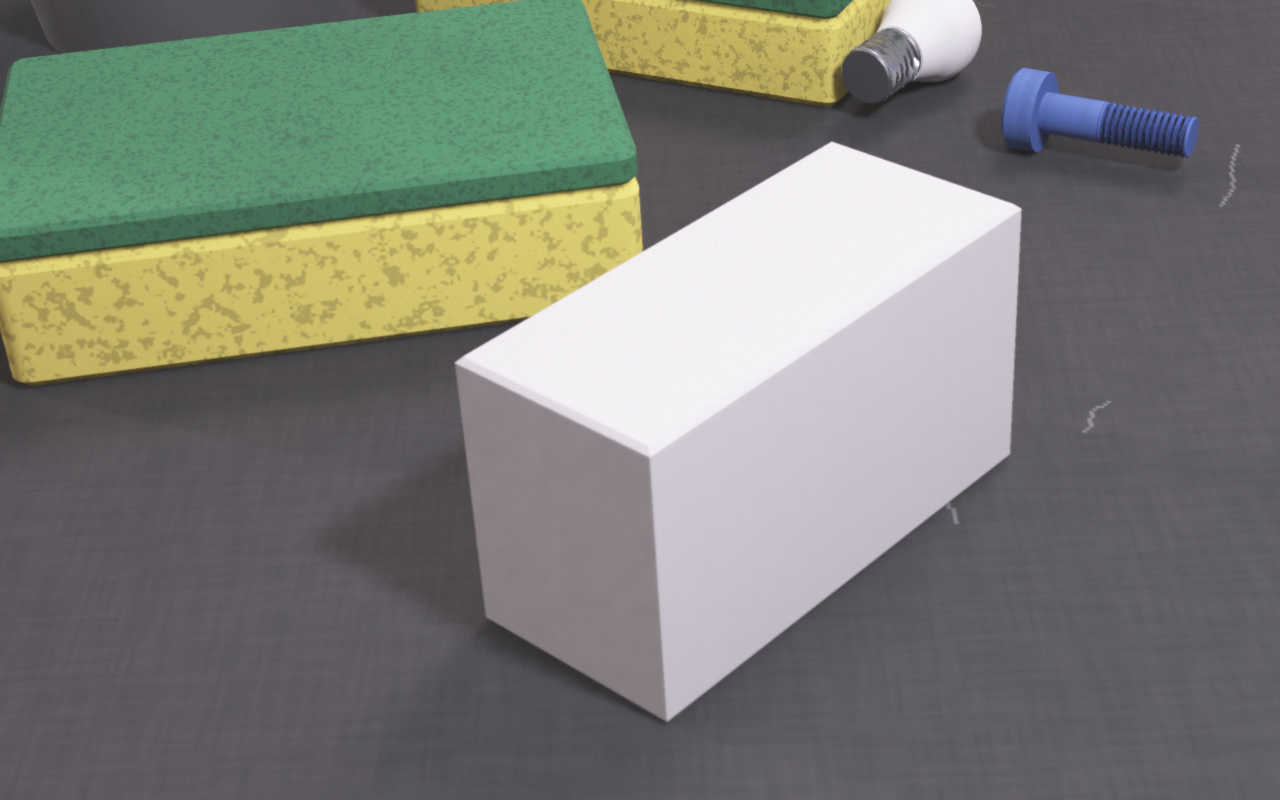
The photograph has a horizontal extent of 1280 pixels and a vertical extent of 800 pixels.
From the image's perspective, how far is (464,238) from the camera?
35.7cm

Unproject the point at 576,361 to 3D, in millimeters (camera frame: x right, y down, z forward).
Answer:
(-8, -5, 275)

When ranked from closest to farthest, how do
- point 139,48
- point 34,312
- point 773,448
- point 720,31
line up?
point 773,448, point 34,312, point 139,48, point 720,31

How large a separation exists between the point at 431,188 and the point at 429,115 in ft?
0.078

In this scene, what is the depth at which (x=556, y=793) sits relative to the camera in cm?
27.2

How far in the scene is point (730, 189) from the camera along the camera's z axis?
40.5cm

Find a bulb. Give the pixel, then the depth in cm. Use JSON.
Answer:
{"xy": [913, 47], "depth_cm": 42.2}

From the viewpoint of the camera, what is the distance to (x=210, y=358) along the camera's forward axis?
1.185 feet

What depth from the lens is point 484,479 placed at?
28.6 centimetres

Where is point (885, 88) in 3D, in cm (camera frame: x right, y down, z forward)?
(4.8, -6.1, 41.8)

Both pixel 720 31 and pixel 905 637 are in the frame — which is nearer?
pixel 905 637

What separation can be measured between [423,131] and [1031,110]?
0.116 meters

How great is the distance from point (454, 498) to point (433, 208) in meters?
0.054

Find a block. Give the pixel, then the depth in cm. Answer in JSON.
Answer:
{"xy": [740, 419], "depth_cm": 27.0}

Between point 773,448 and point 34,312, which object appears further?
point 34,312

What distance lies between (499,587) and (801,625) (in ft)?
0.138

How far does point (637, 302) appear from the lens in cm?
28.7

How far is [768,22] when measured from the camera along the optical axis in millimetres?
426

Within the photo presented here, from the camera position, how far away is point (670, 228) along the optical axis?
39.4 cm
